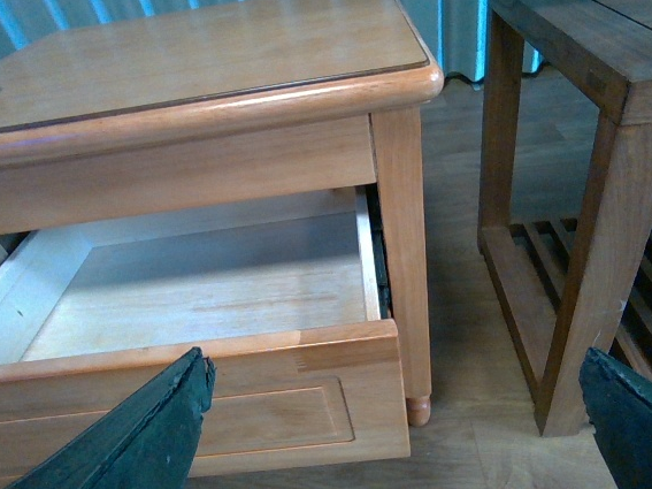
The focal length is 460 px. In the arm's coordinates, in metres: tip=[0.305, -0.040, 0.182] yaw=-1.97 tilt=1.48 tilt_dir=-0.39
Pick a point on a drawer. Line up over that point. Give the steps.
Drawer: at (266, 282)
Spot straight below the gripper: below the image
Offset right in the image ≈ -0.123 m
Offset up in the image ≈ 0.296 m
Image right, in the arm's axes = (cos(yaw), sin(yaw)) = (cos(-1.97), sin(-1.97)) = (-0.389, -0.921)
Image up, in the arm's axes = (-sin(yaw), cos(yaw)) = (0.921, -0.389)
Move = offset right · image right + offset up · image up = -0.123 · (-0.389, -0.921) + 0.296 · (0.921, -0.389) = (0.320, -0.002) m
Target = tip + move = (0.305, -0.040) + (0.320, -0.002) = (0.625, -0.042) m
Distance to move = √(0.320² + (-0.002)²) = 0.320 m
Lined up already (within 0.02 m)? 0.320 ≥ 0.02, so no
